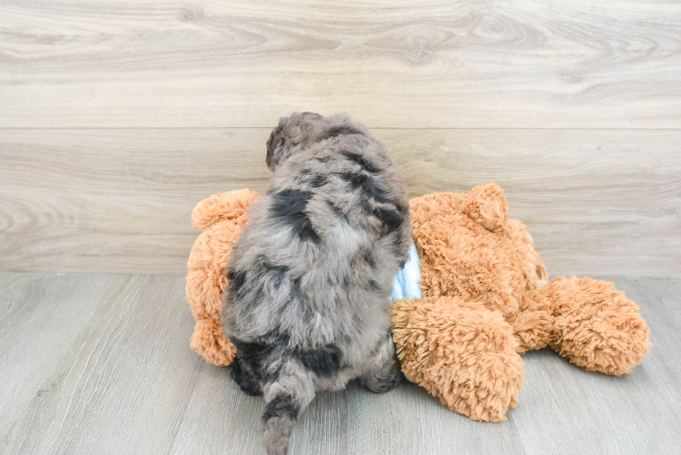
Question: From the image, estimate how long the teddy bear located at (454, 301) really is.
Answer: Roughly 16.9 inches.

